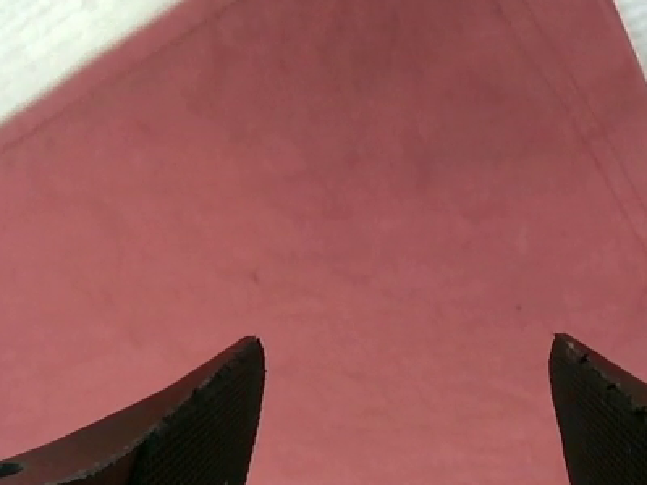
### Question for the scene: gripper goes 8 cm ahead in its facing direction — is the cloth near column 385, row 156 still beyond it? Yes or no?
no

